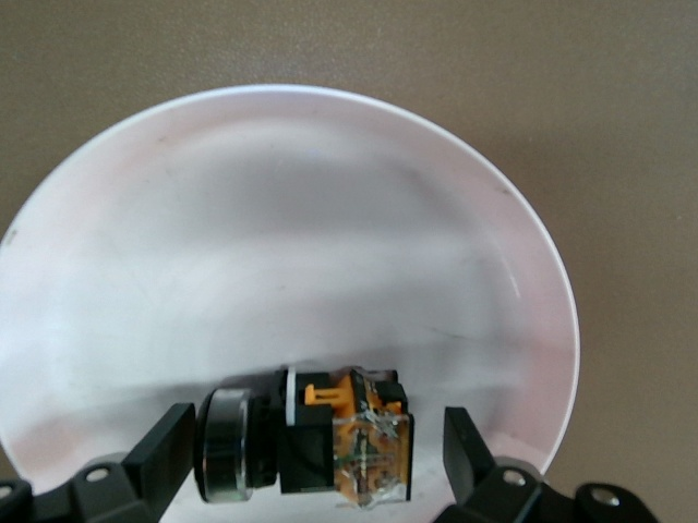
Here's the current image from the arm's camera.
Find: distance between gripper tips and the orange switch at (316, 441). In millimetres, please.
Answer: 39 millimetres
